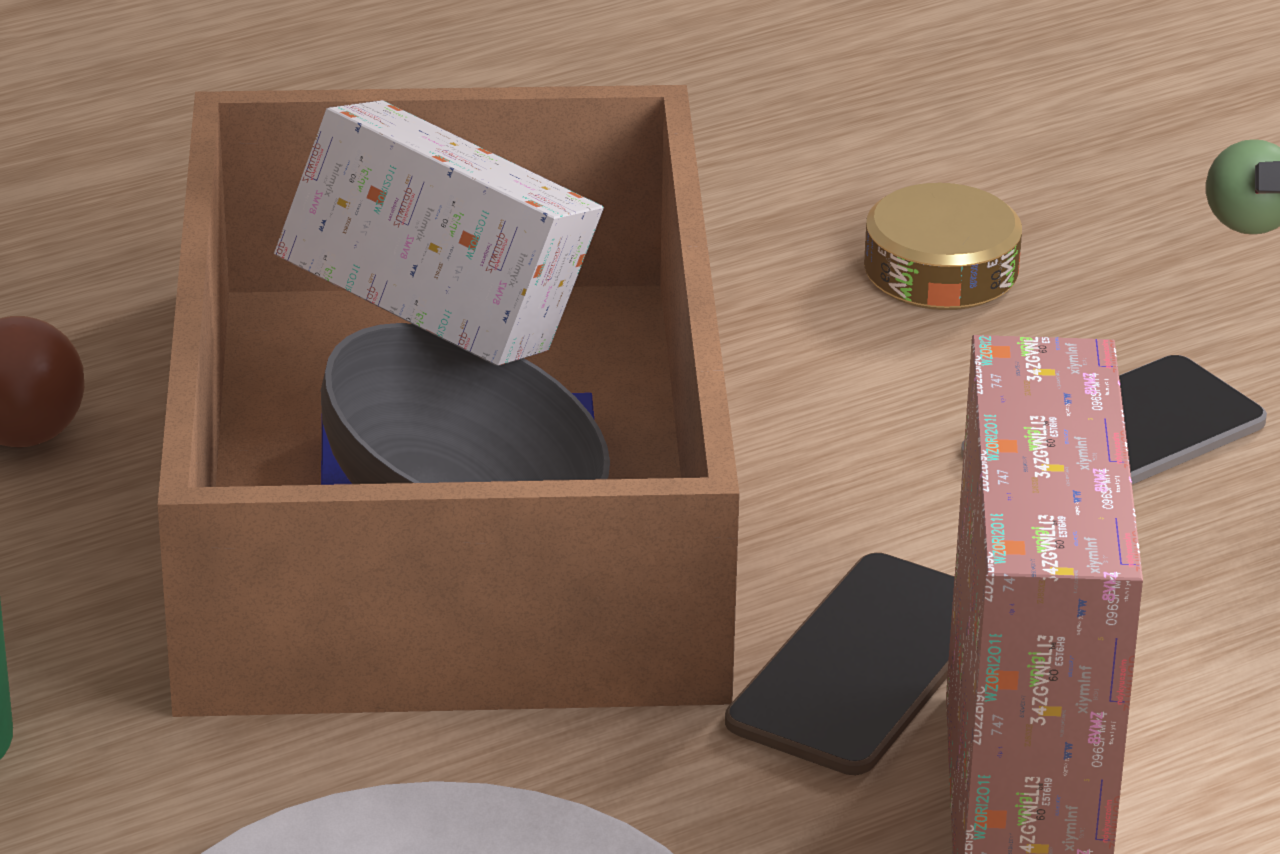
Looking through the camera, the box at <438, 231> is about 1.87 m away.
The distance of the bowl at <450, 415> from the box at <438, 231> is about 0.10 m.
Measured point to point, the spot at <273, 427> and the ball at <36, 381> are 0.13 m apart.
